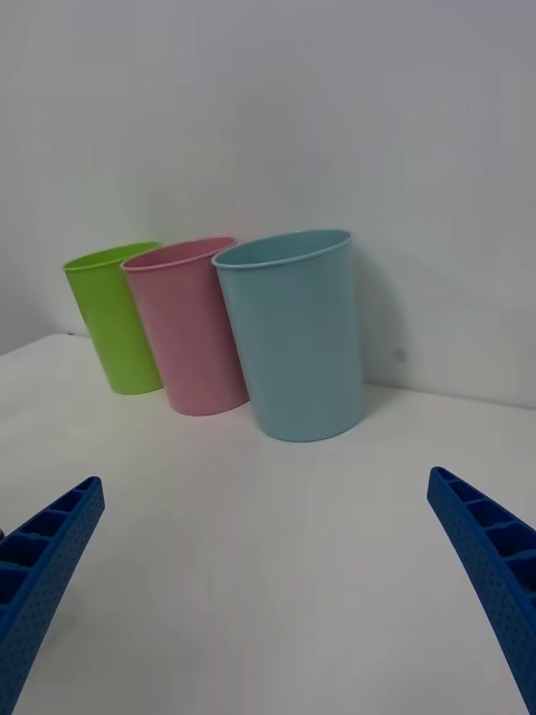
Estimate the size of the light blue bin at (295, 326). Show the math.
Actual span ≈ 26.5 cm
Edge pixels: (278, 236), (328, 436)
Span in the image = √((328 − 278)² + (436 − 236)²) = 206 px
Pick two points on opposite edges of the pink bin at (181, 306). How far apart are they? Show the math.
Actual span ≈ 26.8 cm
Edge pixels: (178, 243), (208, 414)
Span in the image = √((208 − 178)² + (414 − 243)²) = 174 px
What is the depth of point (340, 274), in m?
0.46
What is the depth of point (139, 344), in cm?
70.0
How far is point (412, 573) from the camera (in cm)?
34.4
